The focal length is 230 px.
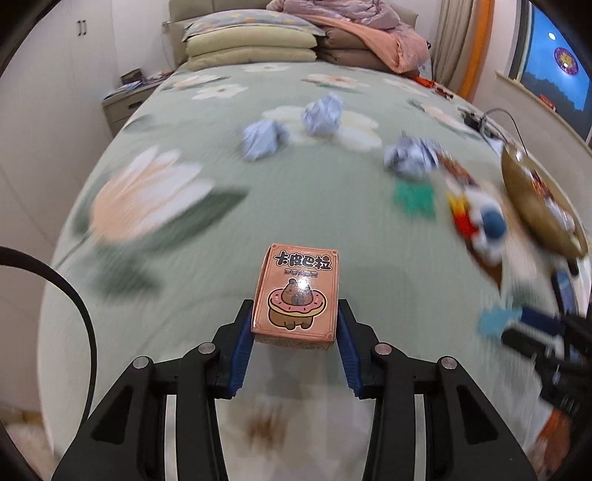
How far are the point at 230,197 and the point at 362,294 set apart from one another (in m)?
0.138

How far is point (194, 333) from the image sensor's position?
0.417ft

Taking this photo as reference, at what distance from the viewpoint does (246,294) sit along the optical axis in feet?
0.477

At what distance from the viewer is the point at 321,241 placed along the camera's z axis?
173 mm

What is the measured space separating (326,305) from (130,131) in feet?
1.515

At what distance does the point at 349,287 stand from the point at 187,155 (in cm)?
23.7

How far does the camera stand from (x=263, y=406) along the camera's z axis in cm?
10.5

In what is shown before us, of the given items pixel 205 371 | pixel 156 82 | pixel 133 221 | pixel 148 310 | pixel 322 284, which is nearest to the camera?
pixel 205 371

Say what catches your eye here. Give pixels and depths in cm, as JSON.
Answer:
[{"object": "green flowered bedspread", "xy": [185, 278], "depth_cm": 14.9}, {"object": "orange card box", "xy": [298, 289], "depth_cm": 10.9}]

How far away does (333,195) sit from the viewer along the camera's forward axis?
0.205 meters

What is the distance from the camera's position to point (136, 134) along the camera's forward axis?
0.976 feet

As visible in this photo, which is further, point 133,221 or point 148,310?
point 133,221

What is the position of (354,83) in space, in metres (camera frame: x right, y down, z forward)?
(0.179, -0.482, 0.527)

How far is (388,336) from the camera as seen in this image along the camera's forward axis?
0.132m

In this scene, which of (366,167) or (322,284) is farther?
(366,167)

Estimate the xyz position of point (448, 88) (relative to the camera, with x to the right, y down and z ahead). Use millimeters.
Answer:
(1436, -1468, 1354)

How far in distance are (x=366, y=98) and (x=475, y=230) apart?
409 mm

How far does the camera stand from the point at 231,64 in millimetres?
700
